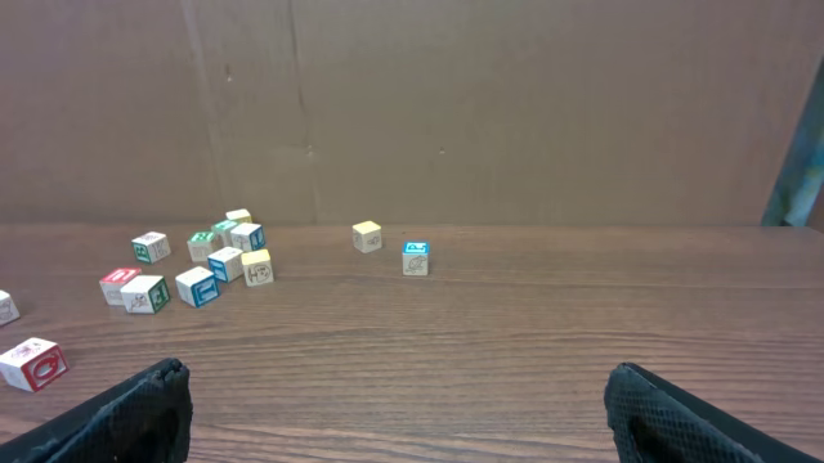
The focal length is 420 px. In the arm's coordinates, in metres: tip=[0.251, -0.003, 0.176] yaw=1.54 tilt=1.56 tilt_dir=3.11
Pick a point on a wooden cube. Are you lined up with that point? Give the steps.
Wooden cube: at (144, 293)
Going straight down, the gripper lands: below the image
Offset right in the image ≈ -0.280 m
Offset up in the image ≈ 0.293 m
Image right, in the arm's axes = (cos(yaw), sin(yaw)) = (cos(1.54), sin(1.54)) = (0.031, 1.000)
Image up, in the arm's axes = (-sin(yaw), cos(yaw)) = (-1.000, 0.031)
Move = offset right * image right + offset up * image up = -0.280 * (0.031, 1.000) + 0.293 * (-1.000, 0.031) = (-0.302, -0.271) m
Goal = tip + move = (0.251, -0.003) + (-0.302, -0.271) = (-0.051, -0.274) m
Length of the move = sqrt((-0.302)^2 + (-0.271)^2) = 0.406 m
Lined up (within 0.02 m)? 0.406 >= 0.02, so no
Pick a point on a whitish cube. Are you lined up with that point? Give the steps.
Whitish cube: at (198, 290)
Going straight down, the gripper lands: below the image
Offset right in the image ≈ -0.233 m
Offset up in the image ≈ 0.311 m
Image right, in the arm's axes = (cos(yaw), sin(yaw)) = (cos(1.54), sin(1.54)) = (0.031, 1.000)
Image up, in the arm's axes = (-sin(yaw), cos(yaw)) = (-1.000, 0.031)
Move = offset right * image right + offset up * image up = -0.233 * (0.031, 1.000) + 0.311 * (-1.000, 0.031) = (-0.318, -0.223) m
Goal = tip + move = (0.251, -0.003) + (-0.318, -0.223) = (-0.067, -0.226) m
Length of the move = sqrt((-0.318)^2 + (-0.223)^2) = 0.388 m
Lined up (within 0.02 m)? 0.388 >= 0.02, so no
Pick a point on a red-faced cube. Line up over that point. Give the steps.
Red-faced cube: at (32, 364)
Going straight down, the gripper lands: below the image
Offset right in the image ≈ -0.313 m
Offset up in the image ≈ 0.189 m
Image right, in the arm's axes = (cos(yaw), sin(yaw)) = (cos(1.54), sin(1.54)) = (0.031, 1.000)
Image up, in the arm's axes = (-sin(yaw), cos(yaw)) = (-1.000, 0.031)
Move = offset right * image right + offset up * image up = -0.313 * (0.031, 1.000) + 0.189 * (-1.000, 0.031) = (-0.199, -0.307) m
Goal = tip + move = (0.251, -0.003) + (-0.199, -0.307) = (0.052, -0.310) m
Length of the move = sqrt((-0.199)^2 + (-0.307)^2) = 0.366 m
Lined up before moving (within 0.02 m)? 0.366 >= 0.02, so no
